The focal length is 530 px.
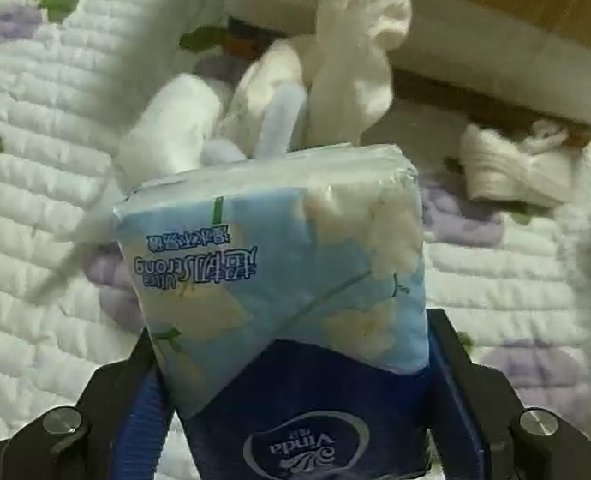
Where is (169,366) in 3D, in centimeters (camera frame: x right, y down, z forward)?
(-2.3, 2.3, 9.2)

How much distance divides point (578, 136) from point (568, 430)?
22.4 centimetres

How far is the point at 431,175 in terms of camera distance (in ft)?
0.71

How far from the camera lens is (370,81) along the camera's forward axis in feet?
0.58

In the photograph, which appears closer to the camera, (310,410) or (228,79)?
(310,410)

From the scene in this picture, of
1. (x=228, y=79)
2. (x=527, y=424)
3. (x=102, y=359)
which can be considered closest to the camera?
(x=527, y=424)

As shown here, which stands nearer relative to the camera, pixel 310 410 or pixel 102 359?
pixel 310 410

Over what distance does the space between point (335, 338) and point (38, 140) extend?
0.559 ft

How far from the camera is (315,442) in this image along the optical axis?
0.319ft

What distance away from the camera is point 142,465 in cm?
8.3

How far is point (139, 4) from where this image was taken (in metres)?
0.26

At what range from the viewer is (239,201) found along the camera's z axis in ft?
0.27

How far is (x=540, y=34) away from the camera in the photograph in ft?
0.66

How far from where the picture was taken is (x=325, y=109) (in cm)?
18.0

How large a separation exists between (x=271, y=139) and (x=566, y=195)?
138mm

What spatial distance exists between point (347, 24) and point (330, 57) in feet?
0.04

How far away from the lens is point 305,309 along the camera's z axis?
0.289 feet

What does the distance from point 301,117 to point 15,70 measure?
0.15 m

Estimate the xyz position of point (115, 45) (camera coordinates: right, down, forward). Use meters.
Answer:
(-0.089, -0.094, 0.237)

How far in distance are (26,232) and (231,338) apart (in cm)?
13.0

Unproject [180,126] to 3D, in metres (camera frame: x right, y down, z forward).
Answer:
(-0.040, -0.039, 0.178)

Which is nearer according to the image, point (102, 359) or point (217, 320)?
point (217, 320)

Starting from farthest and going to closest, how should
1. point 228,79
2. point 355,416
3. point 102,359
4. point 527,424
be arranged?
point 228,79 → point 102,359 → point 355,416 → point 527,424
